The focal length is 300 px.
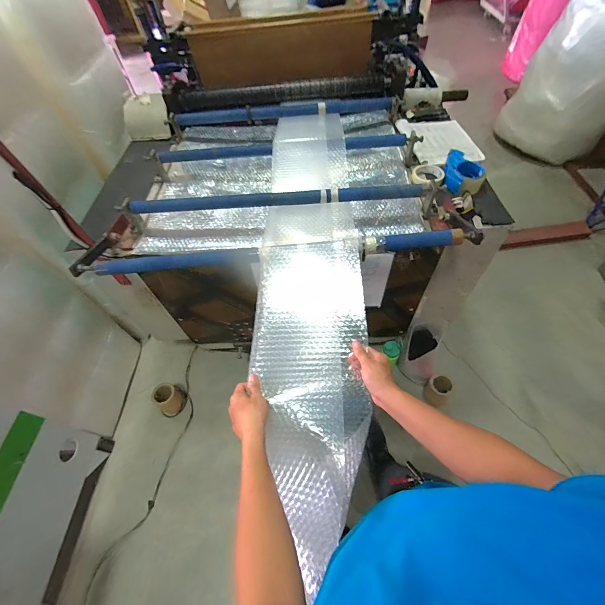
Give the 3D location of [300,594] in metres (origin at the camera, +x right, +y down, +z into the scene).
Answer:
(-0.002, 0.317, 0.326)

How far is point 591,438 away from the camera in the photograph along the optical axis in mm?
1156

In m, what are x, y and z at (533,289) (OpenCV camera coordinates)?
(1.351, -0.077, 1.756)

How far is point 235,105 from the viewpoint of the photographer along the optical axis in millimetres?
1235

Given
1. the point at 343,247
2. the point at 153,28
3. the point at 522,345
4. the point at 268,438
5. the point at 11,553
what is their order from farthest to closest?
the point at 522,345 > the point at 153,28 > the point at 11,553 > the point at 343,247 > the point at 268,438

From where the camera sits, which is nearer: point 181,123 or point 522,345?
point 181,123

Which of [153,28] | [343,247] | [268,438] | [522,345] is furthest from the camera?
[522,345]

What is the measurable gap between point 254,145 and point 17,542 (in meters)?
1.503

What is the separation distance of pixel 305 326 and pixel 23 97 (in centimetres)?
115.0

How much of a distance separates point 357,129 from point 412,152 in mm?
278

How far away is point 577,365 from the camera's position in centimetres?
133.9

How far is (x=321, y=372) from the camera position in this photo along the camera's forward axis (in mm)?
548

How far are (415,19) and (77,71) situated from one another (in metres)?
1.268

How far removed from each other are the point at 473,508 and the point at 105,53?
5.912 ft

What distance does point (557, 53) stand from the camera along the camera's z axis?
1828 mm

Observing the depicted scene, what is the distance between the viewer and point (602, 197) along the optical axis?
6.172 feet

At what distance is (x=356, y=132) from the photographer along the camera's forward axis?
3.772ft

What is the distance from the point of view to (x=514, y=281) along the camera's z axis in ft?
5.966

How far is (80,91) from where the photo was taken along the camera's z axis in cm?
109.0

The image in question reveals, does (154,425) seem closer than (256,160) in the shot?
No

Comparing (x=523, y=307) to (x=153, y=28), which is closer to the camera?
(x=153, y=28)

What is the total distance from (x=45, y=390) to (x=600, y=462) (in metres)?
1.979

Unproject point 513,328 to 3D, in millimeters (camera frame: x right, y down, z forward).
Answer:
(993, 124, 1411)
